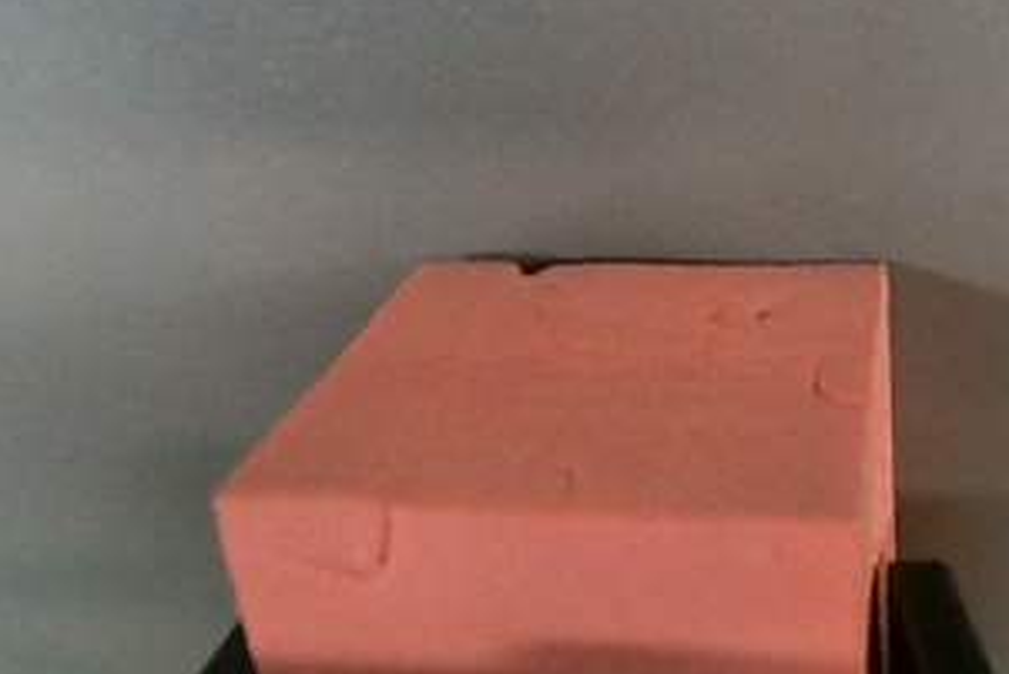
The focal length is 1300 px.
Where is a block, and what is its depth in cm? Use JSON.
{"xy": [561, 541], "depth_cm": 11.7}
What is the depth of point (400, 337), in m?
0.149
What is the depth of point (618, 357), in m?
0.142
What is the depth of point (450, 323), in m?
0.152
